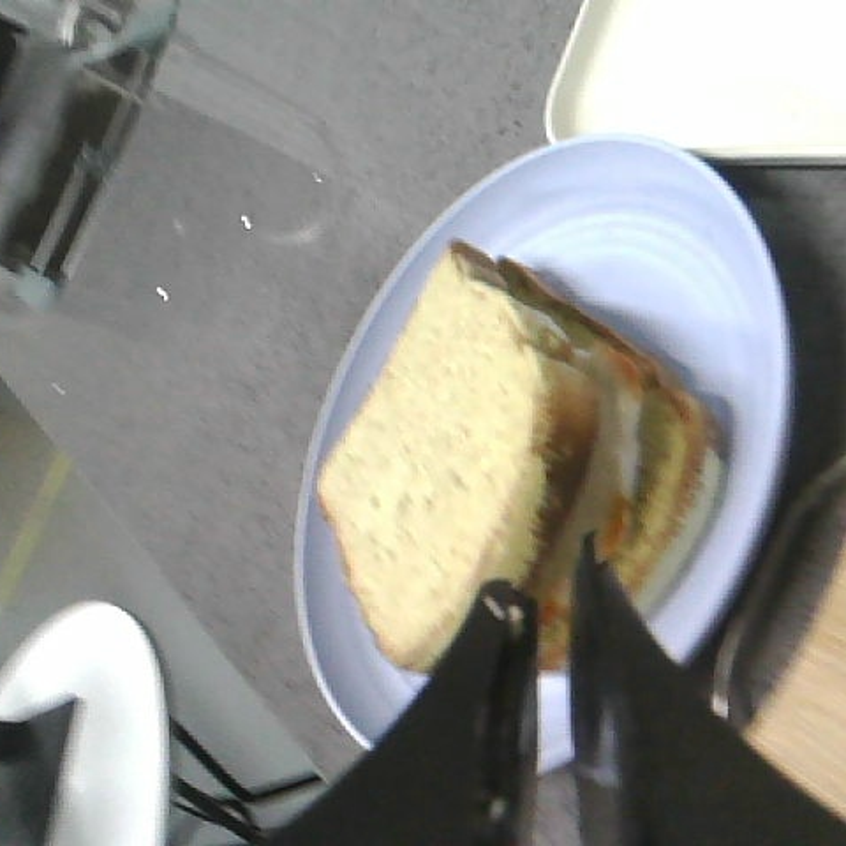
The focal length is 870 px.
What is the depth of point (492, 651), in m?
0.09
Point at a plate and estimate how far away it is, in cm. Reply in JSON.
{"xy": [621, 219], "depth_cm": 31.1}
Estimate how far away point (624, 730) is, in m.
0.08
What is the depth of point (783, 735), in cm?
20.6
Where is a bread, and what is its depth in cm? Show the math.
Pixel: (515, 430)
Edges: (416, 668), (609, 328)
Size in the image = sqrt((609 - 416)^2 + (668 - 328)^2) = 391 px
Physical size ≈ 11.6 cm
Depth = focal length * physical size / size in the image = 870 * 11.6 / 391 = 25.8 cm
